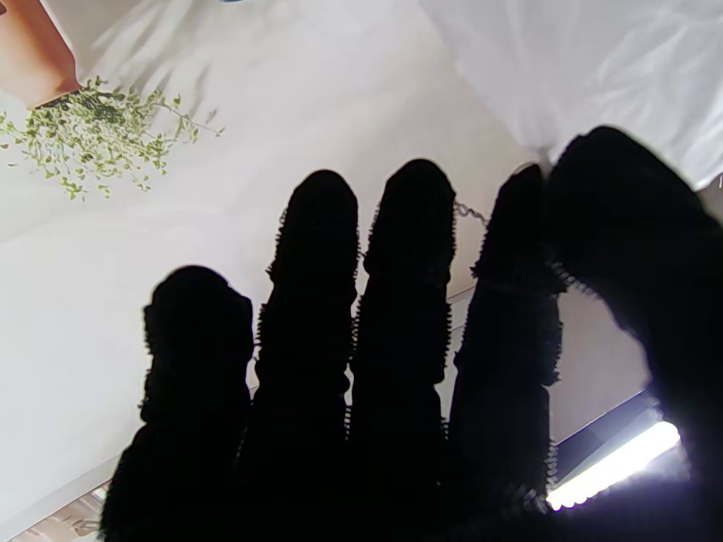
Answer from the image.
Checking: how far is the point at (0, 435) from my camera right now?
59.7 cm
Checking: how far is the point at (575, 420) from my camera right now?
84.1 cm
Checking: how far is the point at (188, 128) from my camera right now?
52.4 cm
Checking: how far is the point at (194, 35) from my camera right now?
48.2 cm
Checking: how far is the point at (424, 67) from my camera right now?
57.1 cm
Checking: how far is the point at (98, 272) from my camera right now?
55.7 cm
